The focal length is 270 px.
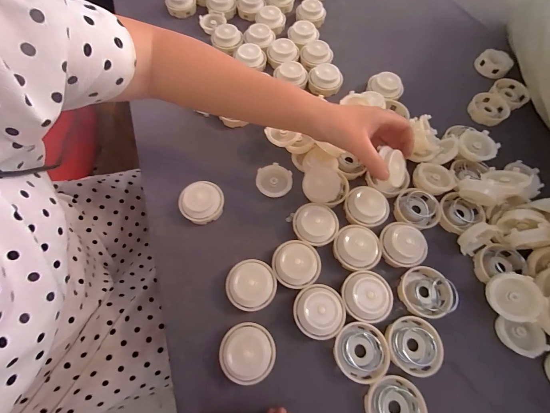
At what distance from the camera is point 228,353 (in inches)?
12.15

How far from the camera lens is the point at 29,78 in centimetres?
21.1

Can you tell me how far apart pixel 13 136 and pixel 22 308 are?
14.6 centimetres

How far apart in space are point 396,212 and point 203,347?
1.078ft

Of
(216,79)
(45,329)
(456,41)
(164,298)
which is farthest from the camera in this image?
(456,41)

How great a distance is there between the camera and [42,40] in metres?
0.21

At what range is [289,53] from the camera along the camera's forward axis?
524 mm

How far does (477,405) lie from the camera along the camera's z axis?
32.3cm

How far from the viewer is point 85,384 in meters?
0.39

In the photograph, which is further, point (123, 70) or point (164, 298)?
point (164, 298)

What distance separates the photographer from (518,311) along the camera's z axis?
32.3cm

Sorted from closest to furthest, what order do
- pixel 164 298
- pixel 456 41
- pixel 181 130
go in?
pixel 164 298 → pixel 181 130 → pixel 456 41

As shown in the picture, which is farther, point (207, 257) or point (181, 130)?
point (181, 130)

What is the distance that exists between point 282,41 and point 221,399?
59.4 cm

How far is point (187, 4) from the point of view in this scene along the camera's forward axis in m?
0.59

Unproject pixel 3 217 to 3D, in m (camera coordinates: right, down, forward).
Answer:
(-0.227, 0.009, 0.228)

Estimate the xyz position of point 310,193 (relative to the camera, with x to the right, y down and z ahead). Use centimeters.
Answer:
(5.2, -1.9, 39.5)

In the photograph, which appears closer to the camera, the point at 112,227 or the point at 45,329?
the point at 45,329

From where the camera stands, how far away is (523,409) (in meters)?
0.32

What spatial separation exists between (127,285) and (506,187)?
62.3 cm

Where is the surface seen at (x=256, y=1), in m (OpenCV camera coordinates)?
(-0.040, -0.445, 0.591)

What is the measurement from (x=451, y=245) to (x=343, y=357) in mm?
228

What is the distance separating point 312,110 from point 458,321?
330 mm
